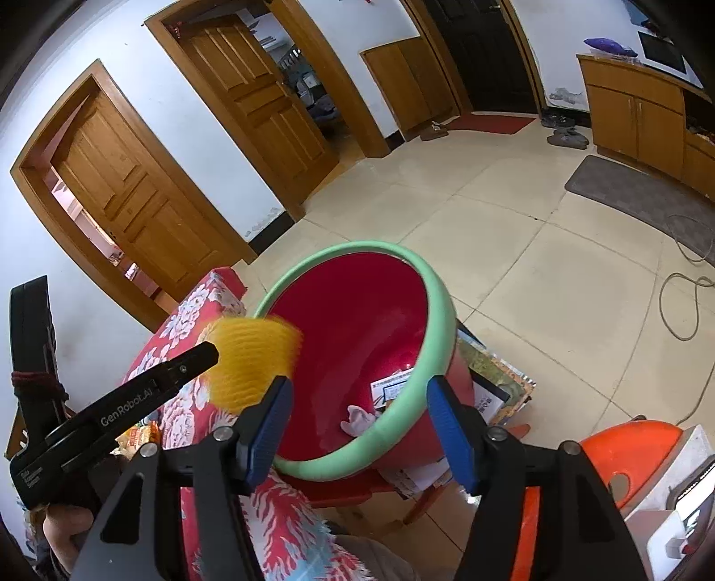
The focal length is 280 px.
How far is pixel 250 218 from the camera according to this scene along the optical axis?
168.6cm

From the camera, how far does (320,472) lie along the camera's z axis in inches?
6.42

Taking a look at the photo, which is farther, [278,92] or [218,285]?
[278,92]

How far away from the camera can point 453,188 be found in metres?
1.247

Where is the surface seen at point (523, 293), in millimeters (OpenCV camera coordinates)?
(504, -52, 733)

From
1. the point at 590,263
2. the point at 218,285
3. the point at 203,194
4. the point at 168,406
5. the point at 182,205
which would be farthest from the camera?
the point at 182,205

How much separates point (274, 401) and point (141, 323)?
2.102m

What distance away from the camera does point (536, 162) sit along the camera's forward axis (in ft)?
3.524

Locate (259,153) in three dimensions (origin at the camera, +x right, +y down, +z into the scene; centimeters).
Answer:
(-64.7, -103.5, 150.3)

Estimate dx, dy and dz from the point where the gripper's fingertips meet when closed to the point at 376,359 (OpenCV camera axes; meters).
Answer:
(0.029, 0.045, 0.320)

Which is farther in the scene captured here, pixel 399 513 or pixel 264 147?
pixel 264 147

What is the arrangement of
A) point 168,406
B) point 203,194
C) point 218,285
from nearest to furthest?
1. point 168,406
2. point 218,285
3. point 203,194

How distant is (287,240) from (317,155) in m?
1.013

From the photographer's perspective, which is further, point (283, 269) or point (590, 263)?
point (283, 269)

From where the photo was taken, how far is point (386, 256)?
0.276 metres

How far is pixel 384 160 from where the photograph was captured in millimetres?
1898

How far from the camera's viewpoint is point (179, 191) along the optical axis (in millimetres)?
1477

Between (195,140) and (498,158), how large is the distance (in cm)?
181.5

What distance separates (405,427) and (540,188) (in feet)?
4.240

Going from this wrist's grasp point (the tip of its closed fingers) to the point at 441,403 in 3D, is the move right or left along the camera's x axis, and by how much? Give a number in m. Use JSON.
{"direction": "right", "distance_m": 0.030}

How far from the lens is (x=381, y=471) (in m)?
0.371

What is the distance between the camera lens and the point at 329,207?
5.821 ft

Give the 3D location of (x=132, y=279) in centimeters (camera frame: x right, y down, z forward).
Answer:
(-273.1, -37.2, 246.0)

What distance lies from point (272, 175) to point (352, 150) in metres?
1.224

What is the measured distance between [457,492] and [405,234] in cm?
102.4

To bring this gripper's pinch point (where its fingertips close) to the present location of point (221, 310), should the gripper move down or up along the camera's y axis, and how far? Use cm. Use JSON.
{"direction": "up", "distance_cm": 3.7}

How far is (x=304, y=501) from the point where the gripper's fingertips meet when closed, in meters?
0.117
